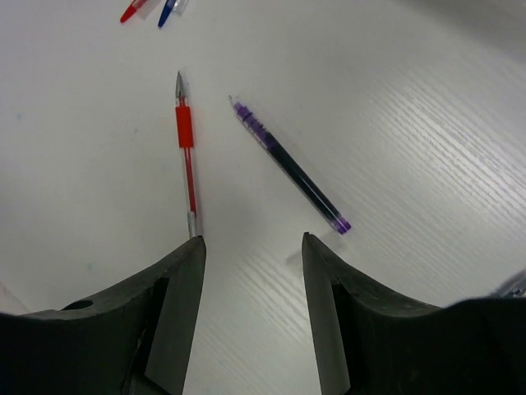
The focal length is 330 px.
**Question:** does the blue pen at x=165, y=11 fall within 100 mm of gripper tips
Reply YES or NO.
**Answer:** NO

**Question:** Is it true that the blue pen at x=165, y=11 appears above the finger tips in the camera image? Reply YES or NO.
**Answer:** YES

